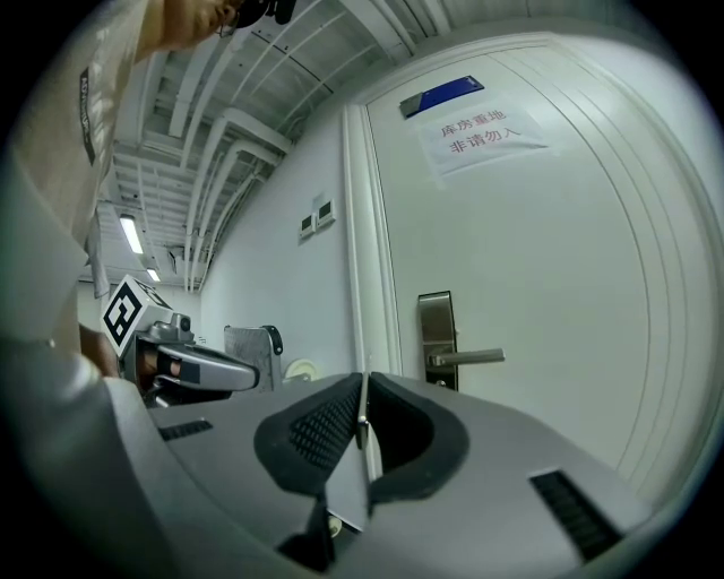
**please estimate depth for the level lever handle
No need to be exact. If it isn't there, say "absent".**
approximately 10 inches

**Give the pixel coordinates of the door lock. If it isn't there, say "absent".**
[436, 335]

